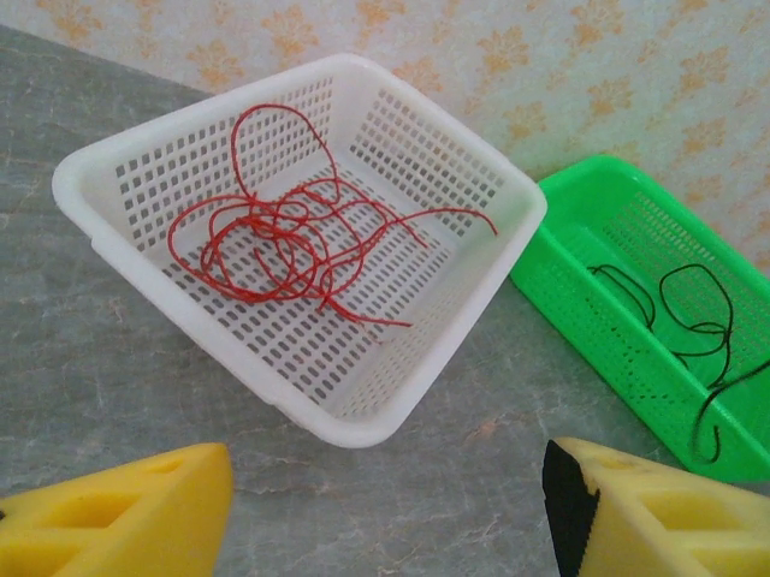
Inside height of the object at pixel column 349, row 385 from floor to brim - 10.0cm
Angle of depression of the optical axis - 49 deg
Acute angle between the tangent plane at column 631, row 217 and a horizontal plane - 79 deg
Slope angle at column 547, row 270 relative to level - 71 deg
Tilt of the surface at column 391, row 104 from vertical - 12 deg
